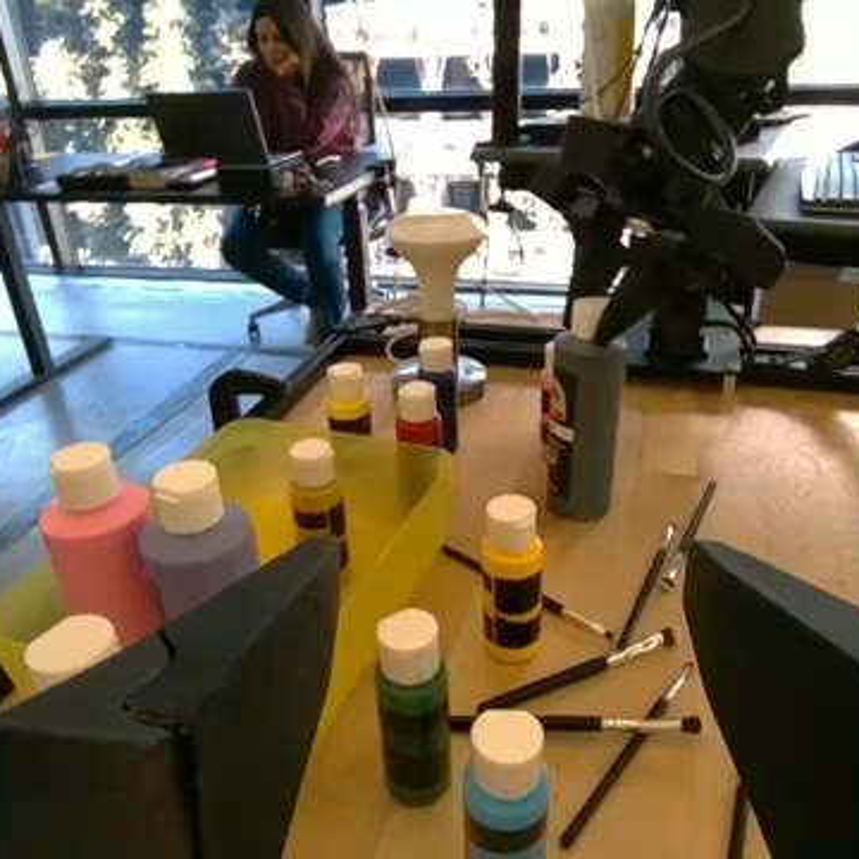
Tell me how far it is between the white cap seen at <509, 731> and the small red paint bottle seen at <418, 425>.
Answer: It's about 0.305 meters.
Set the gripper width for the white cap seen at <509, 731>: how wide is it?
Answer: Maybe 0.024 meters.
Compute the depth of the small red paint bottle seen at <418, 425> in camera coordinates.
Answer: The depth is 0.566 meters.
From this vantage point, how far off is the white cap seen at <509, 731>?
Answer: Somewhere near 0.287 meters.
